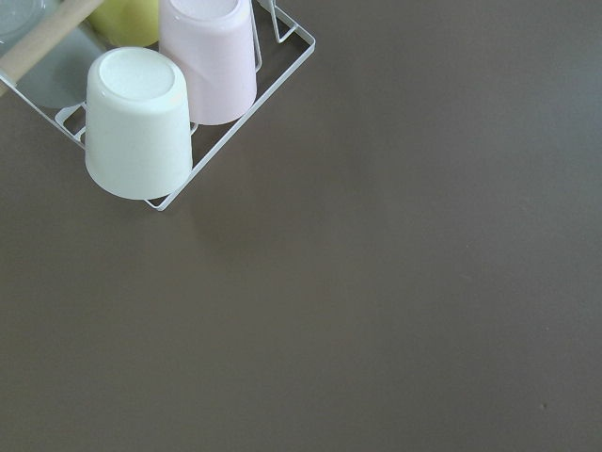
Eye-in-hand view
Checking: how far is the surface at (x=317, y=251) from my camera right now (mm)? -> 411 mm
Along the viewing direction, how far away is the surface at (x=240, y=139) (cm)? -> 42.2 cm
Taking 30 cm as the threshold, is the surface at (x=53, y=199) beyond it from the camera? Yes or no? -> yes
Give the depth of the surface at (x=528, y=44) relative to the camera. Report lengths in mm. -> 458 mm
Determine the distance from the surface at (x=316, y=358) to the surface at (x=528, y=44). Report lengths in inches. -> 15.3 in
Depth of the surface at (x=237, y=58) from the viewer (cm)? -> 29.5 cm
